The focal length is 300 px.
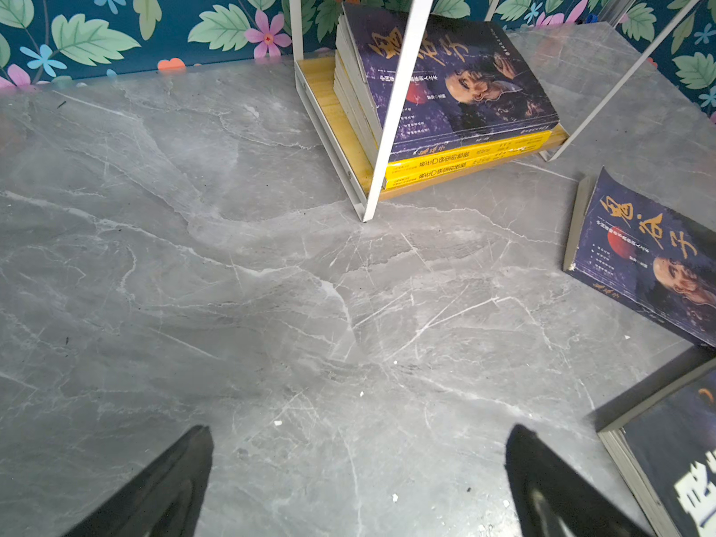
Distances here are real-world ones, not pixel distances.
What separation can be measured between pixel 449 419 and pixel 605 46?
0.72 meters

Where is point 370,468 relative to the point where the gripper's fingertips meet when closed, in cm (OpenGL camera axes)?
(1.0, -9.4, -13.9)

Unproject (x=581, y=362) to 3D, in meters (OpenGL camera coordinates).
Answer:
(0.223, -0.088, -0.296)

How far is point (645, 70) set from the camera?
1.817 feet

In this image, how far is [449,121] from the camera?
29.1 cm

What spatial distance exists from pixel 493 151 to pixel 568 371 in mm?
223

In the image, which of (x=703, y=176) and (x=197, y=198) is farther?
(x=703, y=176)

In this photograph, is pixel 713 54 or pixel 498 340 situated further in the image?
pixel 713 54

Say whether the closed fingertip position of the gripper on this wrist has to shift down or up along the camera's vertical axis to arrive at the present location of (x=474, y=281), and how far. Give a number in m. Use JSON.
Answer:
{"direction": "up", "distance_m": 0.039}

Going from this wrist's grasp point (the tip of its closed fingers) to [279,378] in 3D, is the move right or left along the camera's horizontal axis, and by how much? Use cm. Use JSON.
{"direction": "left", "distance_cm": 6.6}

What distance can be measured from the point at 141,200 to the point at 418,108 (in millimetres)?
282

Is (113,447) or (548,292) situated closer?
(113,447)

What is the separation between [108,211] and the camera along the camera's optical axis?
11.36 inches

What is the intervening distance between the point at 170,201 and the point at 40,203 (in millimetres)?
110

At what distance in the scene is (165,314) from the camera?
25.7 cm

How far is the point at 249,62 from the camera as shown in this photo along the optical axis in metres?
0.41

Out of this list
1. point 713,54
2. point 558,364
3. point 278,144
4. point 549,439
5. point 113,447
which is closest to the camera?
point 113,447

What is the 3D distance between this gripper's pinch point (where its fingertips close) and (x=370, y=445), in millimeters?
167

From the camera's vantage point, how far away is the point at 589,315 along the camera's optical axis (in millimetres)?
322

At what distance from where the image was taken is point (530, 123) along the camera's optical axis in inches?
12.43

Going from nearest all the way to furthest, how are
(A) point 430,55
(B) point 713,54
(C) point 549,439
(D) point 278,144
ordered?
(C) point 549,439
(A) point 430,55
(D) point 278,144
(B) point 713,54

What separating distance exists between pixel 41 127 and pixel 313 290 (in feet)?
1.08

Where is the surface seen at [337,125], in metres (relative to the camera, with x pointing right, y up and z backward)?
(-0.023, 0.144, -0.327)

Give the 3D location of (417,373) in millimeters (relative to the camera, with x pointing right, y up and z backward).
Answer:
(53, -88, -267)

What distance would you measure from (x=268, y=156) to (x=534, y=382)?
0.35m

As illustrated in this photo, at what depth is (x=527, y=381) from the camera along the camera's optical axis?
27.9cm

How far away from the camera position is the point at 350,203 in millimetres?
332
